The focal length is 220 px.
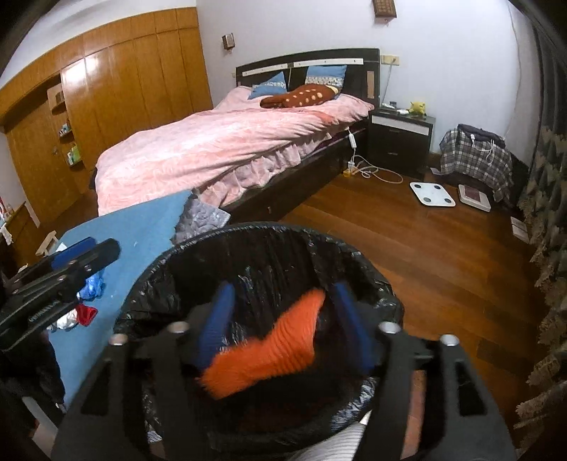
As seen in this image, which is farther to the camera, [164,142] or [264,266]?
[164,142]

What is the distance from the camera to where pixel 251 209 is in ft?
3.286

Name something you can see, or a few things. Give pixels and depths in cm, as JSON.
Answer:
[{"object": "black-lined bin", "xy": [269, 255], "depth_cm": 36.3}]

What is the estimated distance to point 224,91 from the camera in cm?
273.8

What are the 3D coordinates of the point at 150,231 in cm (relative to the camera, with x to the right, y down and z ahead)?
(-28.7, -0.3, 40.4)

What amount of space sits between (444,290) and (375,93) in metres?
1.645

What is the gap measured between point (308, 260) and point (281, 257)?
0.047 m

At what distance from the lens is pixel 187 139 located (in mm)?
913

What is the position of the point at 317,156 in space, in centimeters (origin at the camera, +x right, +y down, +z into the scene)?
(20.1, -45.8, 124.7)

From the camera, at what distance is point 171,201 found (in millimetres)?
489

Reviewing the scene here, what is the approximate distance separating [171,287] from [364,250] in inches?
33.95

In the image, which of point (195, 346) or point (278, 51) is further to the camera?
point (278, 51)

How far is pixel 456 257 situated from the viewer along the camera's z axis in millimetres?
821

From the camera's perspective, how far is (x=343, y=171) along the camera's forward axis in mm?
1553

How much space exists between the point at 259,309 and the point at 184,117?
352.2 centimetres

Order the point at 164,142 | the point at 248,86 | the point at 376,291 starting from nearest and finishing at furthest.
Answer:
the point at 376,291 → the point at 164,142 → the point at 248,86

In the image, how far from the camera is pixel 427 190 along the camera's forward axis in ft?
4.131

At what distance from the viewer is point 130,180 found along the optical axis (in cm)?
65.7
